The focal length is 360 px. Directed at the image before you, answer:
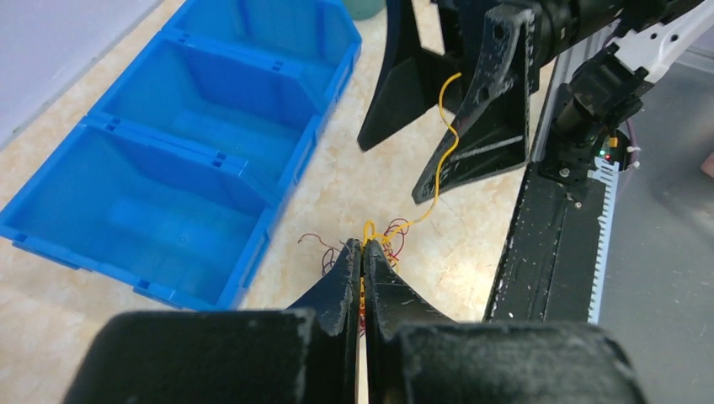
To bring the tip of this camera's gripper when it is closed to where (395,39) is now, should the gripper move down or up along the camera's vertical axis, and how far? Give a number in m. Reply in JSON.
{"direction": "up", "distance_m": 0.139}

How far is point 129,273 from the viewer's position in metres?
0.342

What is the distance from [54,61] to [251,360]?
0.752 meters

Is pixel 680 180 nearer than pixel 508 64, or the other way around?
pixel 508 64

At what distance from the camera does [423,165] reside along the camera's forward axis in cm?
54.4

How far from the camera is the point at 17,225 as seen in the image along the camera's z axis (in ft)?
1.204

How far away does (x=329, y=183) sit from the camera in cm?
52.2

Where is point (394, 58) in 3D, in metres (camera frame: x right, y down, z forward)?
(0.024, -0.108, 0.272)

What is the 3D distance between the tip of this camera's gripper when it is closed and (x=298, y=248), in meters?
0.342

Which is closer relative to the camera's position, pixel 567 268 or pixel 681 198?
pixel 567 268

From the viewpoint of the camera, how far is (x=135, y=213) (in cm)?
48.3

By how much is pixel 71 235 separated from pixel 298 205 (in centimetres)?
27.3

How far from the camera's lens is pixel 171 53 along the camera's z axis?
0.491 metres

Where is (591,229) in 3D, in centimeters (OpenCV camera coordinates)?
(32.2, 3.9, 50.9)

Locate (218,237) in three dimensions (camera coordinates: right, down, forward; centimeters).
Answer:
(-18.9, 4.7, 47.5)

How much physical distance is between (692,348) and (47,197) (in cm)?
77.6

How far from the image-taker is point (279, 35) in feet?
1.990

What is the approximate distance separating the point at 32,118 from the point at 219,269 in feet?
1.291

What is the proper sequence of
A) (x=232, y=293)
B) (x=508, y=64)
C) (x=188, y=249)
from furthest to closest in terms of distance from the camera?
1. (x=188, y=249)
2. (x=232, y=293)
3. (x=508, y=64)

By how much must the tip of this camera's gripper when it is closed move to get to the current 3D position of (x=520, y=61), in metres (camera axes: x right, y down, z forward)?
(0.085, -0.095, 0.045)

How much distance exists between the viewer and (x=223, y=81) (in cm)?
51.4

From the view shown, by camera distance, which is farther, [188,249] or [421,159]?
[421,159]

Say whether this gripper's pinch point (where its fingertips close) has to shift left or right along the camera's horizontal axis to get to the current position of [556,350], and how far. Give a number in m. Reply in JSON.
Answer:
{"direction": "right", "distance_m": 0.017}

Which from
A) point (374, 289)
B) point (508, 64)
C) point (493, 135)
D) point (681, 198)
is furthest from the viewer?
point (681, 198)

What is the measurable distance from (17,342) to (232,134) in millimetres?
355

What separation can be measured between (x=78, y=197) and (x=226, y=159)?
194 mm

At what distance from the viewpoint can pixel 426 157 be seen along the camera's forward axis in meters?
0.550
